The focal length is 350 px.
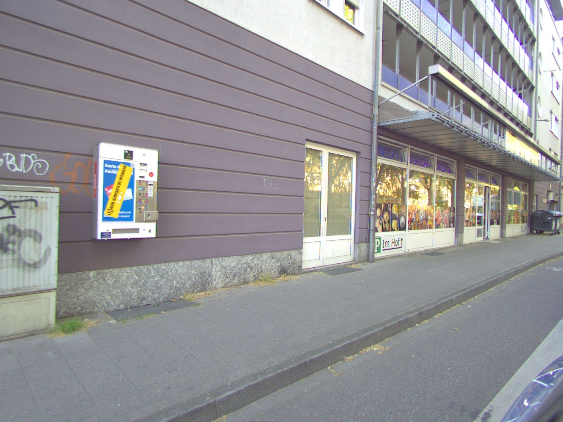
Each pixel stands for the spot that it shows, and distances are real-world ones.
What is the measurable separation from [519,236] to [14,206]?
2052 cm

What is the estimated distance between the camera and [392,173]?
718 inches

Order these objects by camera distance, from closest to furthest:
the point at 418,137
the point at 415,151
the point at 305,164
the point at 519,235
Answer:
the point at 305,164 → the point at 418,137 → the point at 415,151 → the point at 519,235

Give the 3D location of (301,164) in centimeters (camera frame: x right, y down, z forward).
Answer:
(37, -83, 646)

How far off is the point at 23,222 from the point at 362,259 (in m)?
6.64

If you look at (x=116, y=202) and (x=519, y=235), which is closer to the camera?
(x=116, y=202)

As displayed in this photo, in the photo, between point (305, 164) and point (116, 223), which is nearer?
point (116, 223)

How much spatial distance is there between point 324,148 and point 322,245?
1.91 meters

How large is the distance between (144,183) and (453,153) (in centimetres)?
1120

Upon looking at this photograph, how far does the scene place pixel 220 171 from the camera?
5.15 meters

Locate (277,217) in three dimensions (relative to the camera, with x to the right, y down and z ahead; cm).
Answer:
(-8, 11, 608)

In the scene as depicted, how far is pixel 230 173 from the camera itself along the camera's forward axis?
209 inches

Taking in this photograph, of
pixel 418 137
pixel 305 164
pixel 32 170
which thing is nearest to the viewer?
pixel 32 170

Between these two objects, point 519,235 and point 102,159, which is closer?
point 102,159

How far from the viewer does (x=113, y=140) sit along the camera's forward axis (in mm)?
4005

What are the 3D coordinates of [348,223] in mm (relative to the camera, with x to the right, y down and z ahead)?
(1511, 280, 7961)

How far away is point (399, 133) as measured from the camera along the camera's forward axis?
9281mm

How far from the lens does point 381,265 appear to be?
7.74m

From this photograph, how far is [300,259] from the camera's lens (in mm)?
6543

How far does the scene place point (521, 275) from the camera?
8.46 m

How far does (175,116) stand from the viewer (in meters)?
4.62

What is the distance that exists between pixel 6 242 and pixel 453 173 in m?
12.8

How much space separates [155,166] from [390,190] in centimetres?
2645
